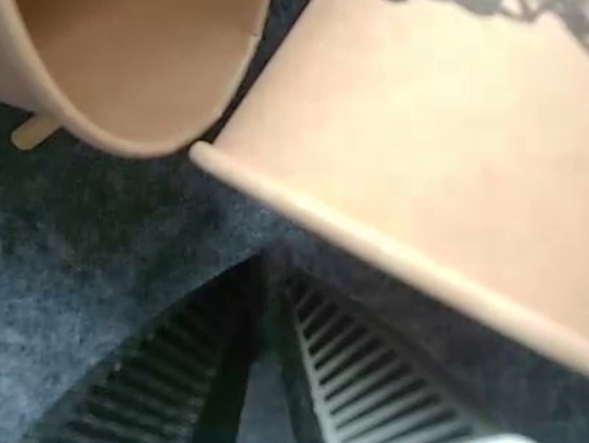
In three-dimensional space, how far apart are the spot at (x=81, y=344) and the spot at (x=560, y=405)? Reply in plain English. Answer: Measured point to point, the spot at (x=81, y=344) and the spot at (x=560, y=405) are 0.098 metres apart.
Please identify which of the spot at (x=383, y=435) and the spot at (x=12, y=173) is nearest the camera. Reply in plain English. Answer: Of the spot at (x=383, y=435) and the spot at (x=12, y=173), the shallower in depth is the spot at (x=383, y=435).
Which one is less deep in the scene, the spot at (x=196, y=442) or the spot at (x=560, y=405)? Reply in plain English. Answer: The spot at (x=196, y=442) and the spot at (x=560, y=405) differ in depth, and the closer of them is the spot at (x=196, y=442).
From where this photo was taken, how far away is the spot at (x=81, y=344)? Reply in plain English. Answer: From the lens, the spot at (x=81, y=344) is about 0.142 metres away.
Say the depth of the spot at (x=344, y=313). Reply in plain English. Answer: The spot at (x=344, y=313) is at a depth of 0.111 metres.
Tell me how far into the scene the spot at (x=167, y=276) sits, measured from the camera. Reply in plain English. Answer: The estimated depth of the spot at (x=167, y=276) from the camera is 0.140 metres.
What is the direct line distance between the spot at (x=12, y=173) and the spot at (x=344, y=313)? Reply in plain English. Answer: The vector from the spot at (x=12, y=173) to the spot at (x=344, y=313) has a length of 0.082 metres.
